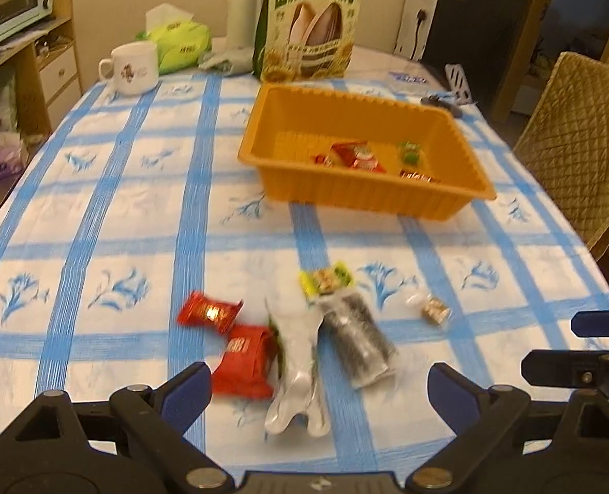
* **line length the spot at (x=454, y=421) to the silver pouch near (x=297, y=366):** 17 centimetres
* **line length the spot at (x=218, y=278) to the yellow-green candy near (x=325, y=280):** 10 centimetres
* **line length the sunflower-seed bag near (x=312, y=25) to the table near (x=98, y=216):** 49 centimetres
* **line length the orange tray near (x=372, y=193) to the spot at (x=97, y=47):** 138 centimetres
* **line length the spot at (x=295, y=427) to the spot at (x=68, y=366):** 19 centimetres
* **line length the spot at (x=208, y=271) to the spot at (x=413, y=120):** 37 centimetres
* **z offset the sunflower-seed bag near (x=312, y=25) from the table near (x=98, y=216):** 23 centimetres
